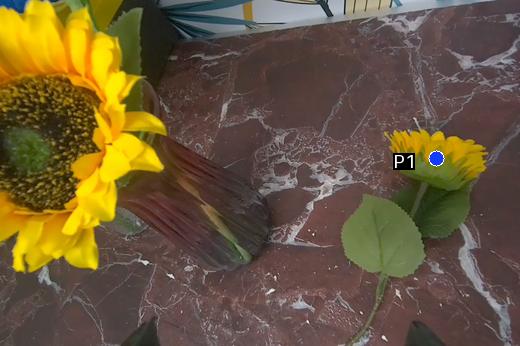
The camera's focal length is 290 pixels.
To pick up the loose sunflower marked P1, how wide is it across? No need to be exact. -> 0.05 m
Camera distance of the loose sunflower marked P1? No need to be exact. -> 0.28 m
